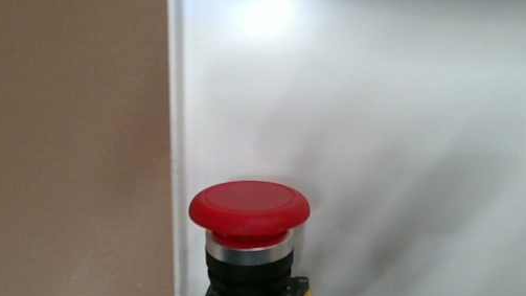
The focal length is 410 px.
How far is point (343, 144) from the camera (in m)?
0.221
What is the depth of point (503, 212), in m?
0.235
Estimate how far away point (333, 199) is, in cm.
23.2
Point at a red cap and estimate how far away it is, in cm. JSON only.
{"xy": [249, 214], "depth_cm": 12.4}
